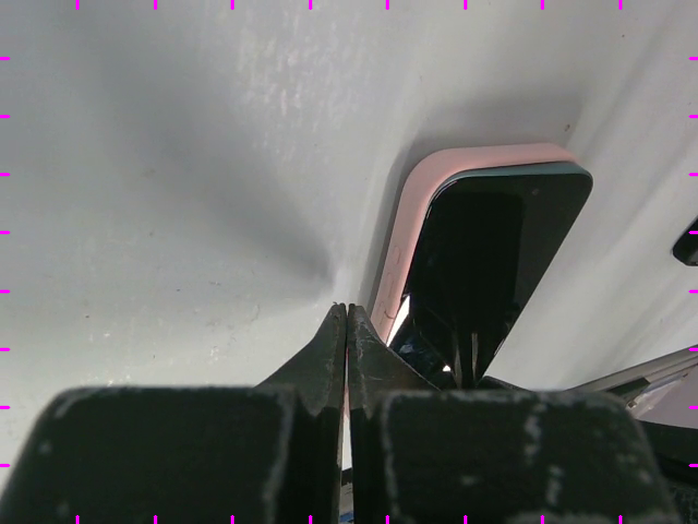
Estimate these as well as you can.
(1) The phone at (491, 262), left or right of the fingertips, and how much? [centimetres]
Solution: 5.6 to the right
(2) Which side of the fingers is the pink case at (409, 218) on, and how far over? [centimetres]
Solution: 2.0 to the right
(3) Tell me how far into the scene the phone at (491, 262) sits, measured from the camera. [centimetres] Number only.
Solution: 16.2
